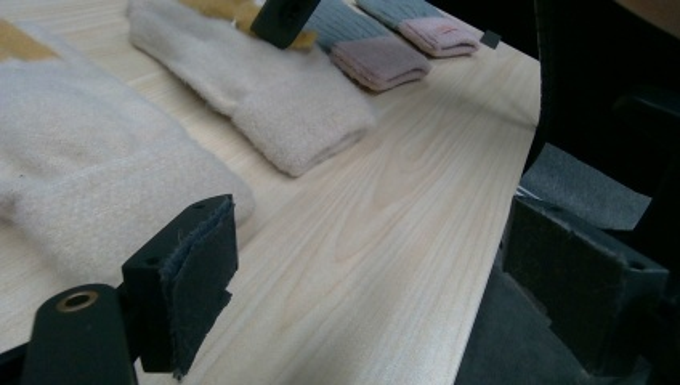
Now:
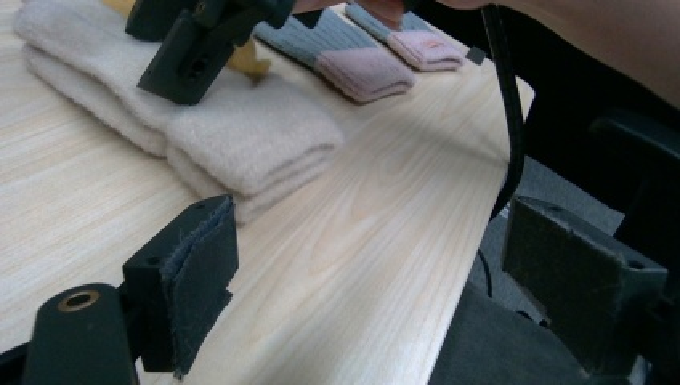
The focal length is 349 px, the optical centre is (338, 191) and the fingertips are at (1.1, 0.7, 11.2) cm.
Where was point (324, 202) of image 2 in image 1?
[347, 191]
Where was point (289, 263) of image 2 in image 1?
[315, 251]
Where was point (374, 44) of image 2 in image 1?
[387, 32]
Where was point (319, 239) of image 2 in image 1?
[344, 227]
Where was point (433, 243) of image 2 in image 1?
[458, 227]
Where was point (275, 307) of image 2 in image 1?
[303, 294]
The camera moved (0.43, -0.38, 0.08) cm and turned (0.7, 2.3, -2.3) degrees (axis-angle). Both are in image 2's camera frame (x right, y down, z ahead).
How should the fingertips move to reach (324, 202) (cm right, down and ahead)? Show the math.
Match in image 1: (347, 191)
Lens distortion: small
With the camera's turn undone = (347, 191) rotated by (-0.7, -2.3, 2.3) degrees = (333, 195)
Parallax in x = 333 - 324 = 9 px, too small to triangulate
Depth ≈ 19.1 cm
Right of the camera = (x - centre x) · depth / focal length = (324 - 338) · 19.1 / 349 = -0.8 cm
Down from the camera = (y - centre y) · depth / focal length = (202 - 191) · 19.1 / 349 = 0.6 cm
Offset = (right, down, depth) - fingertips = (-0.8, 0.6, 19.1) - (1.1, 0.7, 11.2) = (-1.9, -0.1, 7.9) cm
Between the fingers? no
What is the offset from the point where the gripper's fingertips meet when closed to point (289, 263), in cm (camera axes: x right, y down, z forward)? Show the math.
Match in image 1: (315, 251)
Lens distortion: small
With the camera's turn undone = (315, 251) rotated by (-0.7, -2.3, 2.3) degrees = (298, 254)
Parallax in x = 298 - 289 = 9 px, too small to triangulate
Depth ≈ 16.0 cm
Right of the camera = (x - centre x) · depth / focal length = (289 - 338) · 16.0 / 349 = -2.2 cm
Down from the camera = (y - centre y) · depth / focal length = (263 - 191) · 16.0 / 349 = 3.3 cm
Offset = (right, down, depth) - fingertips = (-2.2, 3.3, 16.0) - (1.1, 0.7, 11.2) = (-3.3, 2.6, 4.8) cm
Between the fingers? no
